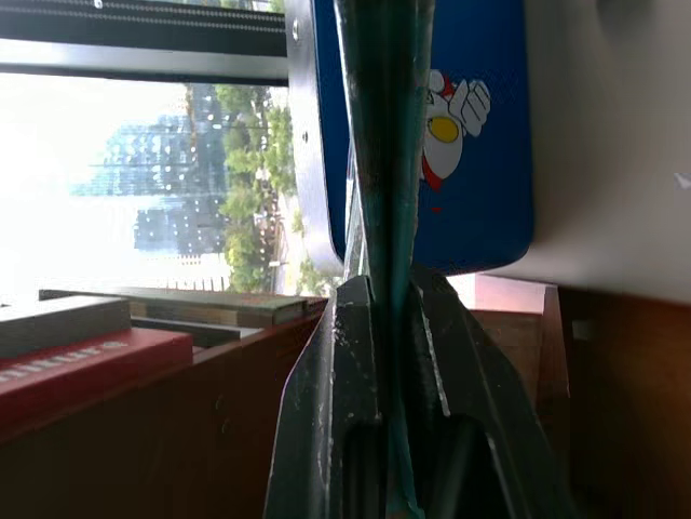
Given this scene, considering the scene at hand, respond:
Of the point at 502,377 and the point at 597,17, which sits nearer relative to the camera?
the point at 502,377

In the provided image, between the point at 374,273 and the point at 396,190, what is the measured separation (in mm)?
15

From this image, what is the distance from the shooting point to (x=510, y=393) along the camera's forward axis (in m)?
0.063

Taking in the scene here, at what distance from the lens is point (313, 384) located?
66mm

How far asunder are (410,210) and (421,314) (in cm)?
1.8

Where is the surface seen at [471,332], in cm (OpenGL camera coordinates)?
(2.0, -1.2, -6.9)

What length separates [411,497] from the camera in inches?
3.13

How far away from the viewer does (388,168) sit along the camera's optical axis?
0.070 meters

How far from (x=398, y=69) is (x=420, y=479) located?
6.4cm

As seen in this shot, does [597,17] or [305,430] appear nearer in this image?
[305,430]

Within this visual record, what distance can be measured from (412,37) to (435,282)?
4.1 cm

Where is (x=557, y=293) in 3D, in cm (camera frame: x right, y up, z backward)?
(17.8, -2.7, -35.6)

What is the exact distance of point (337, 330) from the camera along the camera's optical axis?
2.75 inches

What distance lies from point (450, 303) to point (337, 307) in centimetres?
2.0

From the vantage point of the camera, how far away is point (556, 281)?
37.4 cm

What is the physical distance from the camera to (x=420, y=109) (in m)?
0.067

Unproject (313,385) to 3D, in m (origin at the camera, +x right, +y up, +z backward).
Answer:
(-0.005, -0.019, -0.066)

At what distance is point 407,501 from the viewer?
81 millimetres

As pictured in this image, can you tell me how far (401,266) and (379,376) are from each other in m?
0.020

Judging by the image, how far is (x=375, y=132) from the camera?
0.222ft
